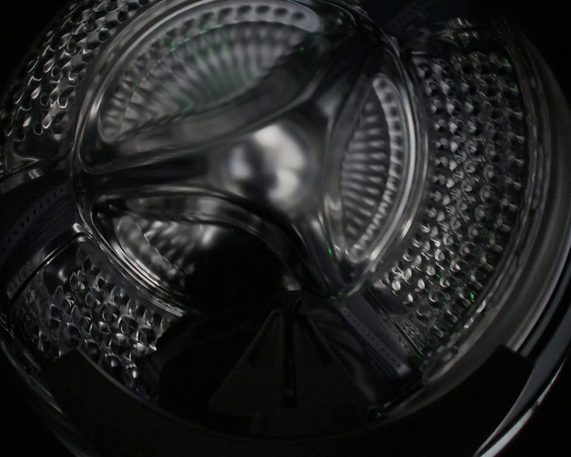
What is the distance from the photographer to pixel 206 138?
110mm

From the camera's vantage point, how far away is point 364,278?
25.5 centimetres

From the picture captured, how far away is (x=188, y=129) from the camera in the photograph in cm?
10.3

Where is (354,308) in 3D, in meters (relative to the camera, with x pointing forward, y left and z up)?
(0.222, -0.113, -0.132)

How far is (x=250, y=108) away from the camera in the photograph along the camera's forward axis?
0.102 m

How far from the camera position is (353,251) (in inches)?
9.38

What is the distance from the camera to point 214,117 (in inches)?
4.12

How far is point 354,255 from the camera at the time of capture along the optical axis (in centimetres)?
24.1

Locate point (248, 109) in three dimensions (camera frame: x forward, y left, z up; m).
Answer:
(0.103, 0.030, 0.094)

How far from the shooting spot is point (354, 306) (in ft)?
0.744

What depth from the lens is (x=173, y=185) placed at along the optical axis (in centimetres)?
11.9
